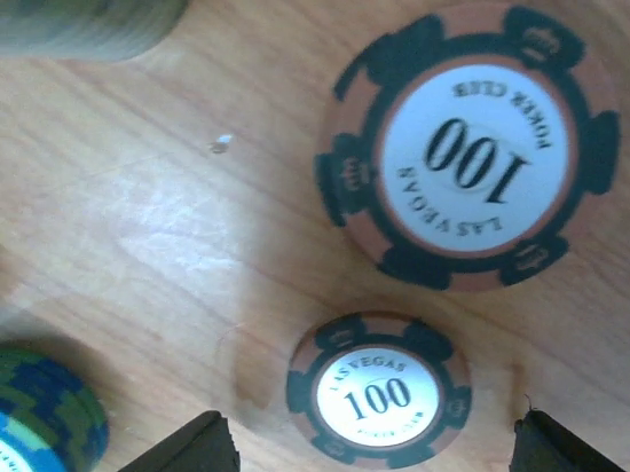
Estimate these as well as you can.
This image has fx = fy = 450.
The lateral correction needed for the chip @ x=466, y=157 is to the right.
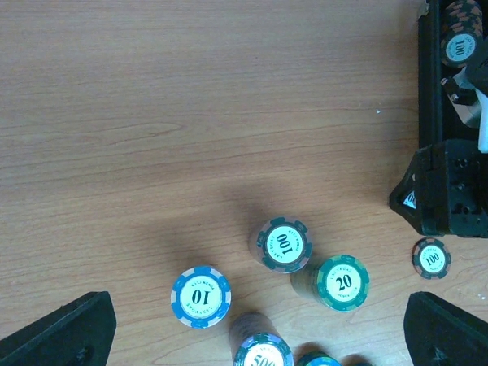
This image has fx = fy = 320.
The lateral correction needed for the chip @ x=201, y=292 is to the left.
